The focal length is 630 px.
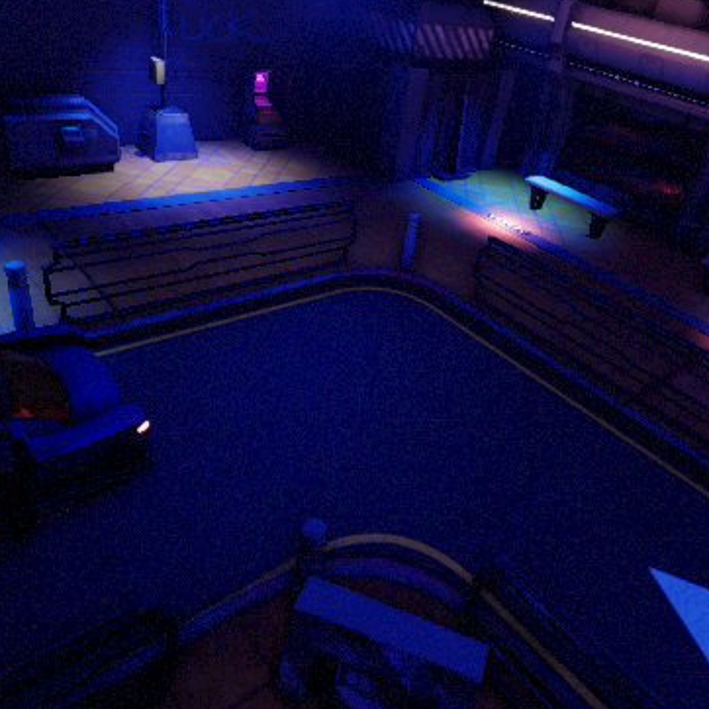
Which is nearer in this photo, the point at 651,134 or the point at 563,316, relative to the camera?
the point at 563,316

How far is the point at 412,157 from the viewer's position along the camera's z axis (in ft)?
51.4

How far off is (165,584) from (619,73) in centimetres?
1491

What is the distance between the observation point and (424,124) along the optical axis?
51.0 ft

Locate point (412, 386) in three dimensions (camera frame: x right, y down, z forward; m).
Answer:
(0.88, 0.44, 9.05)

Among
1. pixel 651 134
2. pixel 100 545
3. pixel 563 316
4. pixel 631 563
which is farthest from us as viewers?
pixel 651 134

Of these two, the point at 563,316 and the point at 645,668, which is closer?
the point at 645,668

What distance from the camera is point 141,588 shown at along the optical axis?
6.08 meters

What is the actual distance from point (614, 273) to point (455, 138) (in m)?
5.92

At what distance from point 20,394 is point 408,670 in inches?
155

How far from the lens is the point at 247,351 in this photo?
9.30 meters

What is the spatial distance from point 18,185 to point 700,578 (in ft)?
42.9

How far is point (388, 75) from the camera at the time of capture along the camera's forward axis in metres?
15.0

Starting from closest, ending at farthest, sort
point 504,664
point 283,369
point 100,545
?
1. point 504,664
2. point 100,545
3. point 283,369

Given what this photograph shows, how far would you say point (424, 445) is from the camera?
806 centimetres

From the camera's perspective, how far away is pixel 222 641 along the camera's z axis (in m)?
5.53

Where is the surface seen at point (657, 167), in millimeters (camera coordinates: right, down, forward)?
(7882, -4864, 15289)

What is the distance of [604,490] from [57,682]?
6037mm

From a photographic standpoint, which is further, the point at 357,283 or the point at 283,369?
the point at 357,283

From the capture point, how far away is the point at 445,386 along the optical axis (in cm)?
915

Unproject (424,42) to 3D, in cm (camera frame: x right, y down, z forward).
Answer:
(175, -765, 1477)

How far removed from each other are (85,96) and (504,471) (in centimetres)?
1226

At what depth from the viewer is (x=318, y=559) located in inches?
210
